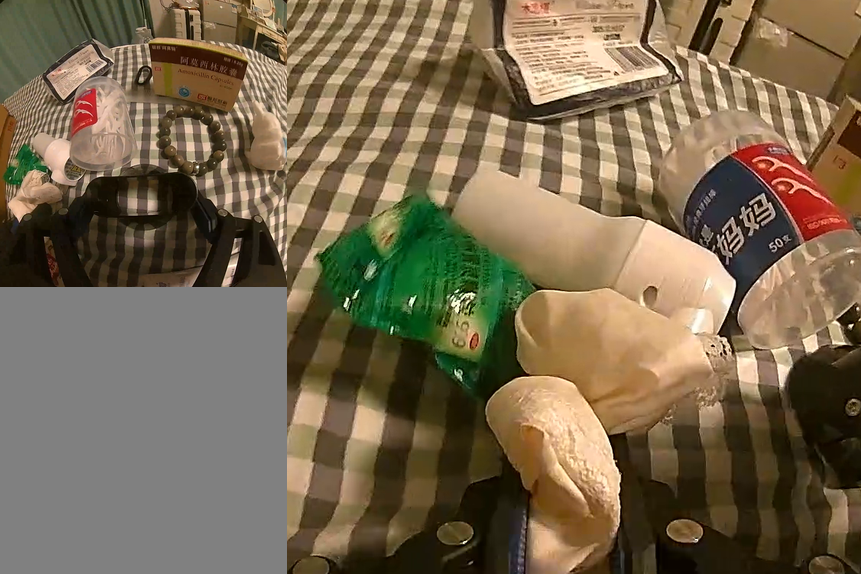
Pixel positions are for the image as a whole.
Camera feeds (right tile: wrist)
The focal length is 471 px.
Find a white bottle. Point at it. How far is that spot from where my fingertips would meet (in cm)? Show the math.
Where the fingertips would meet: at (564, 446), depth ≈ 13.1 cm
White bottle: at (582, 244), depth ≈ 14.4 cm
Ahead = object depth - fingertip depth = 14.4 - 13.1 = 1.3 cm
Right of the fingertips ≈ 0.6 cm
Down from the fingertips ≈ -5.9 cm
Distance = √(ahead² + right² + down²) = √(1.3² + 0.6² + (-5.9)²) = 6.1 cm
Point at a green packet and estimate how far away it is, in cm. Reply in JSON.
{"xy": [430, 279], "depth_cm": 11.3}
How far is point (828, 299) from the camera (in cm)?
15.3
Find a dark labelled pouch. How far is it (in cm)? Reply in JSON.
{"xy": [582, 46], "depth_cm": 22.9}
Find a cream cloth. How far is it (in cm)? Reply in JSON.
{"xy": [575, 482], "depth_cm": 8.6}
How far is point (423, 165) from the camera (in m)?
0.19
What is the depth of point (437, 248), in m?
0.12
